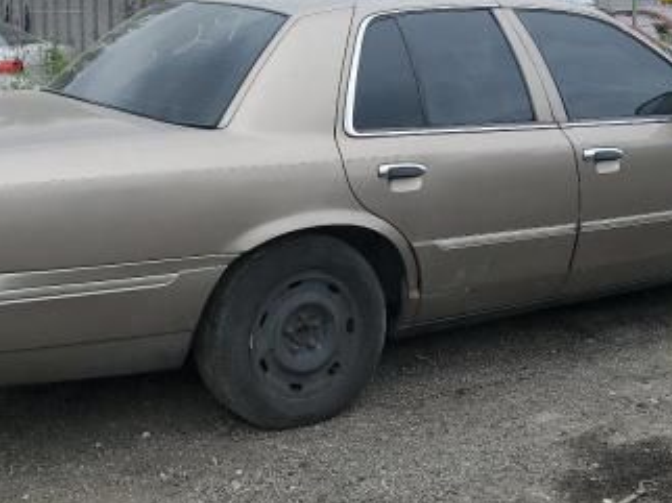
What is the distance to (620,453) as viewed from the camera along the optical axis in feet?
12.8

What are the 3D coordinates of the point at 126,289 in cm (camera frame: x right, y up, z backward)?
(-65, -12, -356)

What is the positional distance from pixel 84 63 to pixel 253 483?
1.98 meters

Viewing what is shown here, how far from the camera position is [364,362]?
4.13 meters

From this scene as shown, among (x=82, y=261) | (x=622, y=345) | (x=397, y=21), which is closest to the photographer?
(x=82, y=261)

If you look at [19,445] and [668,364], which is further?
[668,364]

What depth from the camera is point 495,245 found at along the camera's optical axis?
14.2 feet

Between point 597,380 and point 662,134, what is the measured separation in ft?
3.56

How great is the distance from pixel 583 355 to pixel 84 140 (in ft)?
7.81

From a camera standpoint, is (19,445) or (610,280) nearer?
(19,445)

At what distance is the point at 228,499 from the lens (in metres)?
3.55

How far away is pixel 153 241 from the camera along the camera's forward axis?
357cm

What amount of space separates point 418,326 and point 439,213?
18.4 inches

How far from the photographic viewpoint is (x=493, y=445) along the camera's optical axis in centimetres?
397

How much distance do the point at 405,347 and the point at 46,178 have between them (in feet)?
6.68

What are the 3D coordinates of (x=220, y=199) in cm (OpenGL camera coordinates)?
(-37, 17, -367)

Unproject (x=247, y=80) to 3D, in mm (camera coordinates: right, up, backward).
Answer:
(-304, 587, -3931)

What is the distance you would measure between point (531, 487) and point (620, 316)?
199 centimetres

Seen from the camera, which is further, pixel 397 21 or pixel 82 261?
pixel 397 21

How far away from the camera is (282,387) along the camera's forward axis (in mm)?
3977

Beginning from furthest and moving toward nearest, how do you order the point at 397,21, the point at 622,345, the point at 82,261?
1. the point at 622,345
2. the point at 397,21
3. the point at 82,261

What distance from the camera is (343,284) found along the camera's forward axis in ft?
13.1

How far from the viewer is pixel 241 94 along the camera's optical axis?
153 inches
